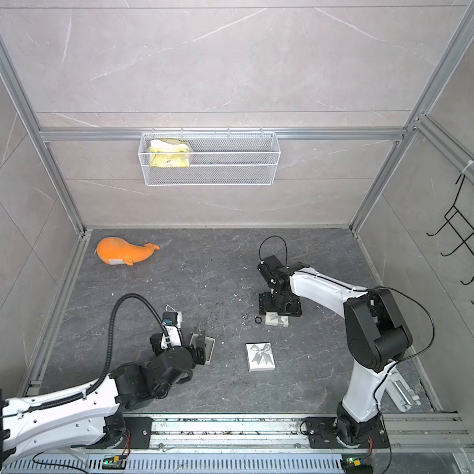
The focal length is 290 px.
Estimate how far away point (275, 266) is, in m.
0.800
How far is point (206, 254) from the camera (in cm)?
113.4
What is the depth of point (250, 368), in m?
0.833
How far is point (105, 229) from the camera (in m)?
1.230
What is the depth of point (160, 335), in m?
0.742
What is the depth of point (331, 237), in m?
1.200
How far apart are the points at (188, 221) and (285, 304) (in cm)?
59.3
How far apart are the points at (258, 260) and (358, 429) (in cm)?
61.5
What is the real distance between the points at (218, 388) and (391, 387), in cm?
49.1
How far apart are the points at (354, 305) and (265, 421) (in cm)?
46.6
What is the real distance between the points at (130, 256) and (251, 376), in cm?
58.3
